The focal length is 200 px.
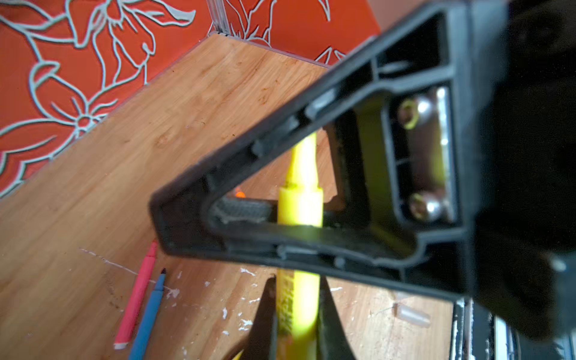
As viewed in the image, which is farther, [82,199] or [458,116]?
[82,199]

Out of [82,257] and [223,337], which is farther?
[82,257]

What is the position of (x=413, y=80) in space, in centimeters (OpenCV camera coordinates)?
(2.5, -1.8, 4.2)

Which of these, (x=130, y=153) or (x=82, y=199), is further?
(x=130, y=153)

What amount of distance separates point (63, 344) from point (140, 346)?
106 millimetres

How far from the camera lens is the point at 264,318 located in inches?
2.76

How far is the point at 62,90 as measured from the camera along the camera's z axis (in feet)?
1.290

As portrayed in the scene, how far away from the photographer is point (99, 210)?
340mm

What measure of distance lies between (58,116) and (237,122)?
35.0 centimetres

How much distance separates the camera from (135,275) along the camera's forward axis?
0.291m

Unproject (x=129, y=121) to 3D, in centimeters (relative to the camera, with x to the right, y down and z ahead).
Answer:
(-35.5, -10.4, 43.7)

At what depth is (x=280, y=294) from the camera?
2.72 inches

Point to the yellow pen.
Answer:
(300, 204)

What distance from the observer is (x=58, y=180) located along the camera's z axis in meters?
0.368

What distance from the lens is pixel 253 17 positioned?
60.6 centimetres

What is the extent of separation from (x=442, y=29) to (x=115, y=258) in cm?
42.1

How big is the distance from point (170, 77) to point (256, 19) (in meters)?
0.302

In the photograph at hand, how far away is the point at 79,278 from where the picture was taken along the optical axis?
29.0 cm
